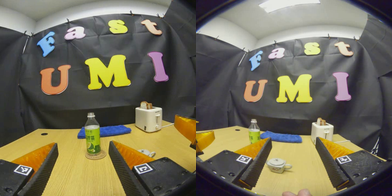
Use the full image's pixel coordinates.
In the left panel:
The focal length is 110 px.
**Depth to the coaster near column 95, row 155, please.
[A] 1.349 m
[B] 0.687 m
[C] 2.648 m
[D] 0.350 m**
[D]

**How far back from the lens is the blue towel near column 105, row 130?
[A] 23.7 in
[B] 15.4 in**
[A]

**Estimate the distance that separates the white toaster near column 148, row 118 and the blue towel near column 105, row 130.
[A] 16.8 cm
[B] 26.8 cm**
[B]

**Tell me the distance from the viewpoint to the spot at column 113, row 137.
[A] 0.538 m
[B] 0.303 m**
[A]

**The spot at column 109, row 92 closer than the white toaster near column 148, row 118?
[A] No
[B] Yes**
[A]

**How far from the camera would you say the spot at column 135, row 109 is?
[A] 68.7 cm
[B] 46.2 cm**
[A]

